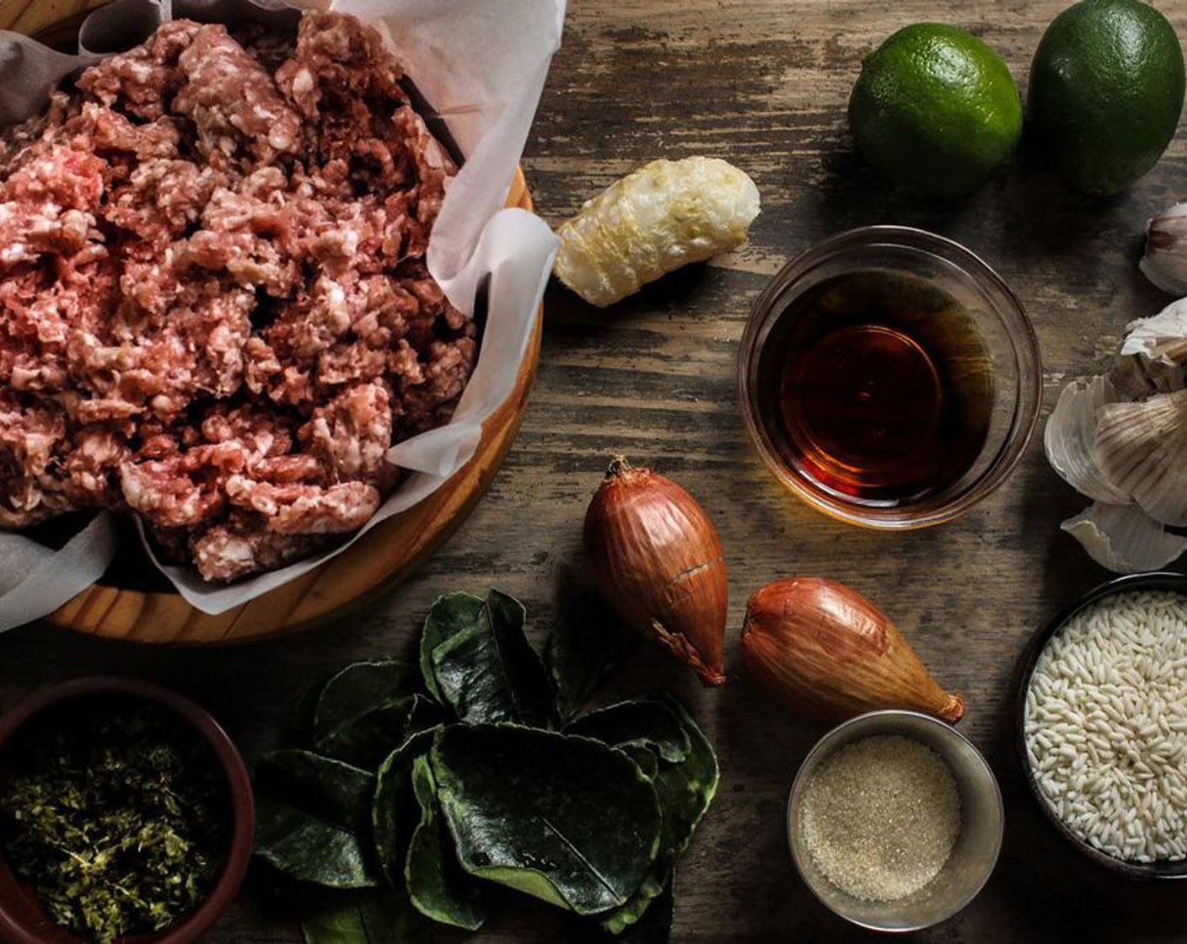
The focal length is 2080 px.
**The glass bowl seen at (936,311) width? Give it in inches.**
3.5 inches.

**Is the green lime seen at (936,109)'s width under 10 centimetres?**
Yes.

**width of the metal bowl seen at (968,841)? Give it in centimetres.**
6.4 centimetres.

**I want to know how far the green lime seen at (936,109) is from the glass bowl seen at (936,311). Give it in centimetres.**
6.6 centimetres.

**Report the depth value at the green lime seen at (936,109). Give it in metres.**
0.596 metres.

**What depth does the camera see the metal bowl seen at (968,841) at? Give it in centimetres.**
62.5 centimetres.

